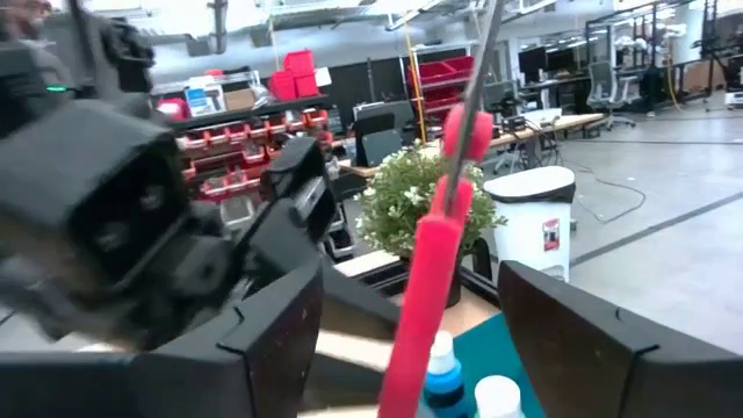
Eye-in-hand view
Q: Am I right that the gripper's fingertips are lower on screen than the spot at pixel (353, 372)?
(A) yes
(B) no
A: B
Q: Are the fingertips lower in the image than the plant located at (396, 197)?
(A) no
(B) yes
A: B
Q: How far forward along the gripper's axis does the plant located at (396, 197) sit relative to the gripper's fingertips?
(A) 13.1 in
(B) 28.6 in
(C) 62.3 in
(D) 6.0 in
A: A
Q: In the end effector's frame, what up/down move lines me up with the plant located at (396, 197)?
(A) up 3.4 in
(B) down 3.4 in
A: B
